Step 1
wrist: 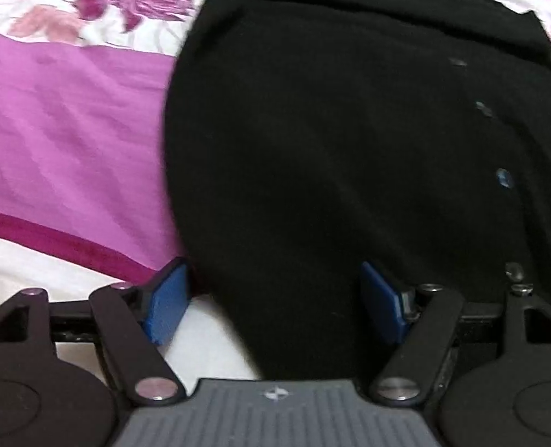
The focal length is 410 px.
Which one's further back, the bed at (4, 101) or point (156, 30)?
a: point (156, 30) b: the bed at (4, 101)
a
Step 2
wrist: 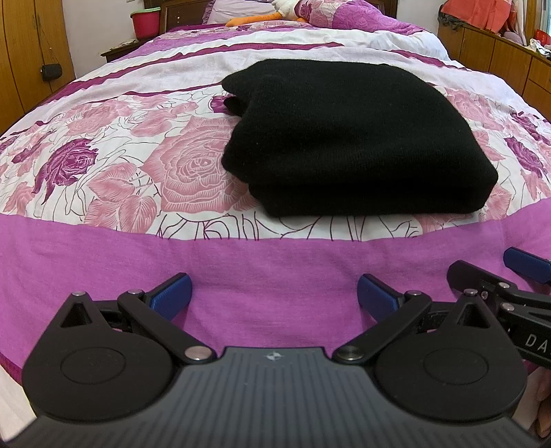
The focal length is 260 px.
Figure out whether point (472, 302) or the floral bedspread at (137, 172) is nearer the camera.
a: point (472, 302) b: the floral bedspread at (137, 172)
a
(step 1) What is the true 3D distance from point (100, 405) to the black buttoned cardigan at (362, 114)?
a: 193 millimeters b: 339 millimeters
a
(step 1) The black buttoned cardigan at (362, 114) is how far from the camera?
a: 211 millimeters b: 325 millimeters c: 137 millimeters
a
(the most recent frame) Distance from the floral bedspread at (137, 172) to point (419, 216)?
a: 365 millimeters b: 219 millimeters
b
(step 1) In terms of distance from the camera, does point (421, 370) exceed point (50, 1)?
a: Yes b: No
b
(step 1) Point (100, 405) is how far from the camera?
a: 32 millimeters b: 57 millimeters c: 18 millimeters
b
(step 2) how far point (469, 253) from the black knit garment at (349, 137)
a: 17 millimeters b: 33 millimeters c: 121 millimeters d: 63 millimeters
c
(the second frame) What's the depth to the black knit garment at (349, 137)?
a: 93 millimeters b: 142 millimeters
b
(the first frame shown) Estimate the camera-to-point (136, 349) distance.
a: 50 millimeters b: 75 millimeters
b
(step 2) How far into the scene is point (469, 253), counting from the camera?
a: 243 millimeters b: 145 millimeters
b
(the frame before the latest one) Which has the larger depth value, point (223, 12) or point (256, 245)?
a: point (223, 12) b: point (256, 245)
a
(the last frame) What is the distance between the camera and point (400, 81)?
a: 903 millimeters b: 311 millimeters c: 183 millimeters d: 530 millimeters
c
